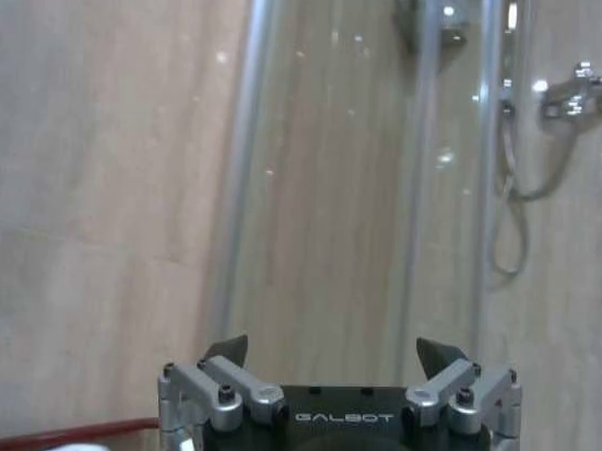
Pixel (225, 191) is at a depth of 27 inches.
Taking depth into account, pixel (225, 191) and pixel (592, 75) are 44 inches apart.
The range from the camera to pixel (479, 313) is 44 inches.
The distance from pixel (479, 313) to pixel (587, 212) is 15 inches.
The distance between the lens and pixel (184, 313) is 25 inches.
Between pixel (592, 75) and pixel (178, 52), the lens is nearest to pixel (178, 52).
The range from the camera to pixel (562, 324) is 39 inches.
